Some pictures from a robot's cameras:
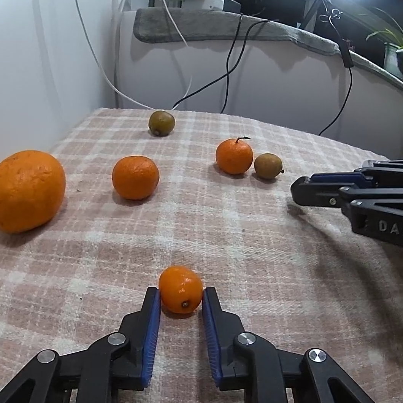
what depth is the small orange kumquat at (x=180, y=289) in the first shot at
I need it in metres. 0.112 m
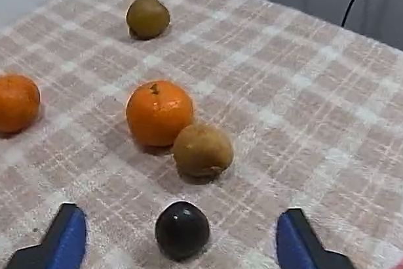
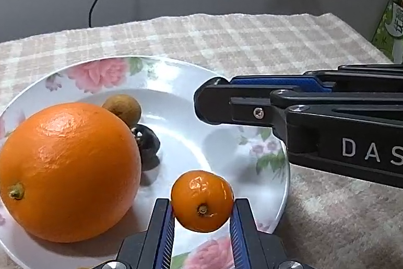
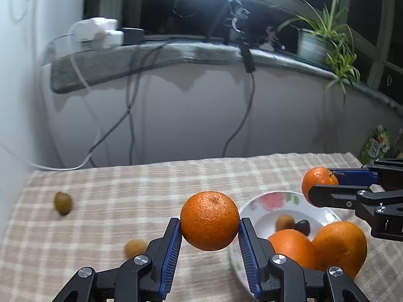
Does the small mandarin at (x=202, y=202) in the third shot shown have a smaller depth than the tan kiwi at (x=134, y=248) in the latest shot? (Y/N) Y
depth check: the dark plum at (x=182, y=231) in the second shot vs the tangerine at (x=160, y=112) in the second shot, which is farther The tangerine
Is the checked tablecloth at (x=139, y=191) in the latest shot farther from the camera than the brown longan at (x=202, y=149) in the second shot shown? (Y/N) Y
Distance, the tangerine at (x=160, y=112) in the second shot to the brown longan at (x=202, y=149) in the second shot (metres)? 0.032 m
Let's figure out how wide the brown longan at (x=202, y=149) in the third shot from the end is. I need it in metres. 0.032 m
